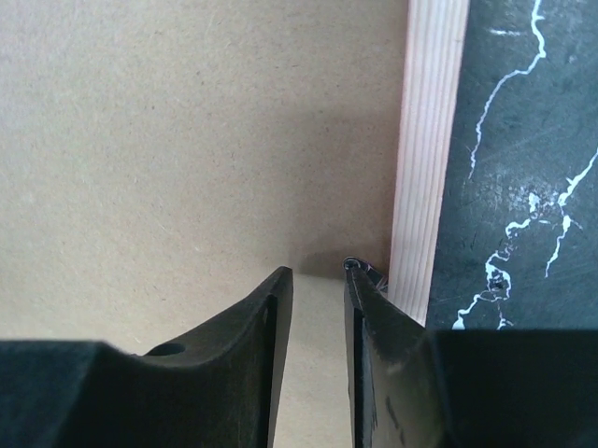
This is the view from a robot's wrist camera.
board pixel: (155, 131)
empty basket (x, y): Not found.
